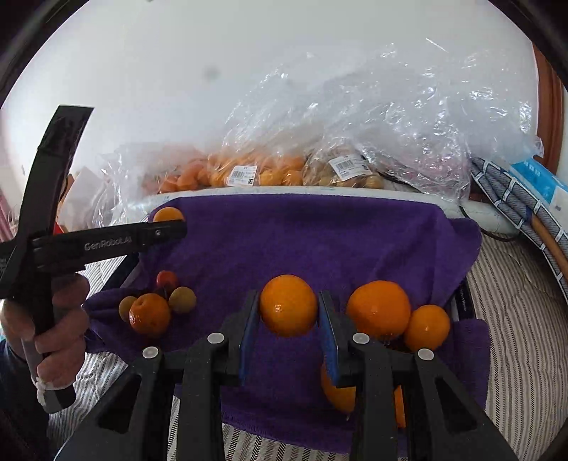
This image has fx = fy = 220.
Any idea how far point <110, 211> is from point <165, 269> in mm? A rough figure will do. Tell me briefly. Roughly 191 millimeters.
Depth estimate for point <391, 344>, please. Answer in mm. A rough figure will do. Tell me briefly. Estimated at 122 millimeters.
Point <303, 72> and point <148, 88>: which is further from the camera? Answer in a sentence. Point <148, 88> is the more distant one.
Tell me the distance from the viewpoint to point <165, 269>. Answer in mm. A rough figure will do. Tell me briefly. 218 millimeters or so.
How far off is point <110, 211> from whoever took this picture in mm? A rough figure will do. Tell me briefly. 276 millimeters, roughly.
closer to camera: point <372, 96> or point <210, 104>? Answer in a sentence. I'd say point <372, 96>.
What is the Euclidean distance between point <372, 96> and point <303, 72> in mm? A rough figure will do. Tell me briefly. 120 millimeters
So how far is point <391, 344> from point <148, 88> in mm? A rough figure will do. Tell me briefly. Somewhere around 594 millimeters.
